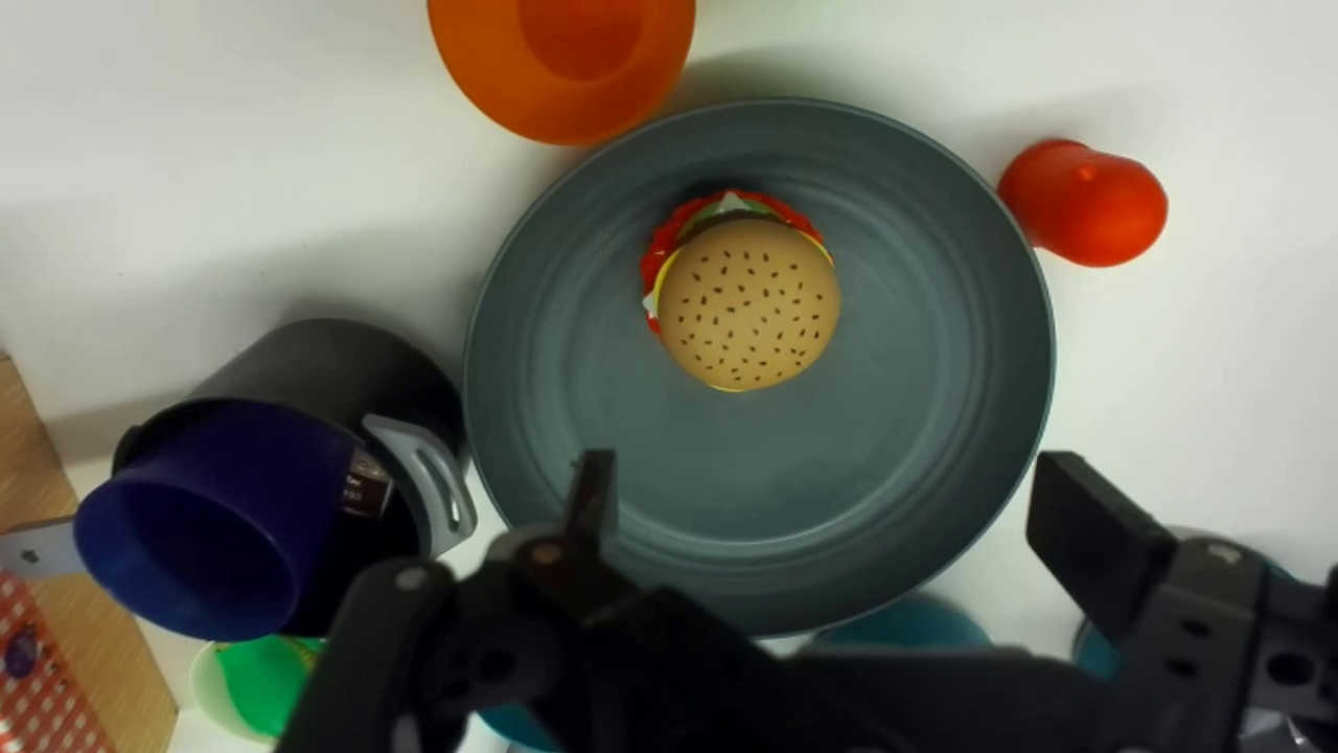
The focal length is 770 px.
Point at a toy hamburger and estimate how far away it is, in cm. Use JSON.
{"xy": [748, 302], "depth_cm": 27.1}
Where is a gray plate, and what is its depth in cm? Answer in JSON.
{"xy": [903, 407], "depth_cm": 36.4}
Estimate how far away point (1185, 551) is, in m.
0.116
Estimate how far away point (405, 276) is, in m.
0.337
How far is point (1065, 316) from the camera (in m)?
0.356
